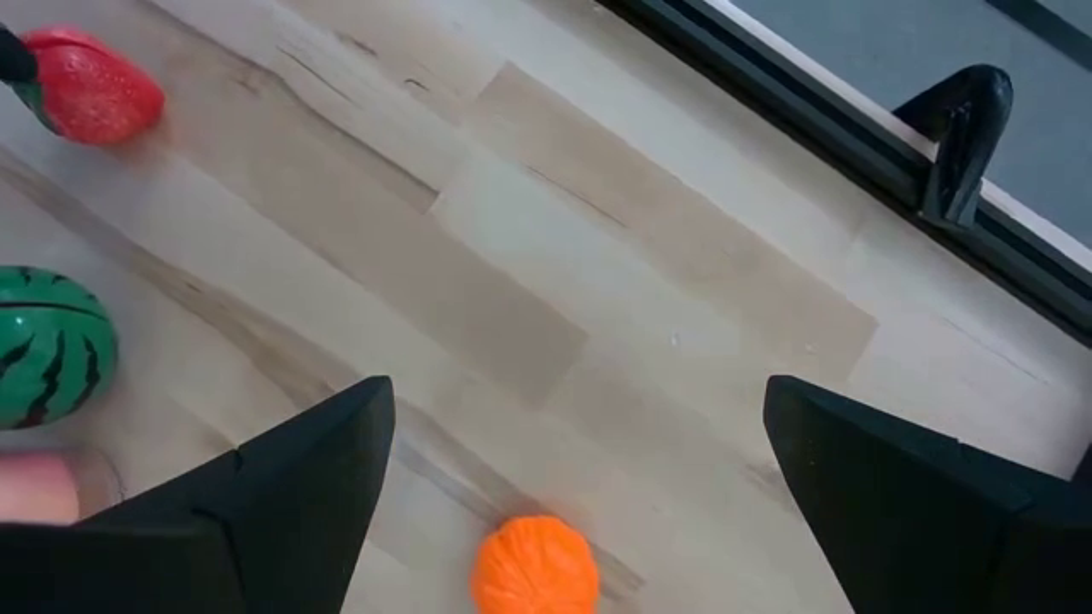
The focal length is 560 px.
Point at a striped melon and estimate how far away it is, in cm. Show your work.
Pixel: (50, 347)
Opposite edges: (58, 273), (58, 418)
Apparent size = 418 - 273 = 145 px
True size ≈ 5.7 cm
Depth = focal length × true size / apparent size = 560 × 5.7 / 145 = 22.0 cm
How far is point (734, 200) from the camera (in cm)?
27.2
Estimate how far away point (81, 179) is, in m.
0.26
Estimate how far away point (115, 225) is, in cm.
25.3
